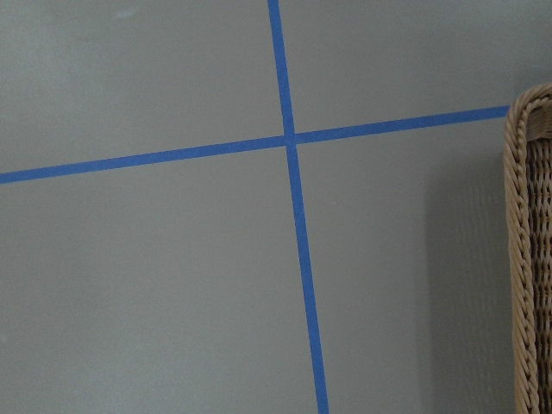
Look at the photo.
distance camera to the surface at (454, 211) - 37.0 centimeters.
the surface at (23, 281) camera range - 40.1 centimeters.
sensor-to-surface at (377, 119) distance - 37.4 centimeters.
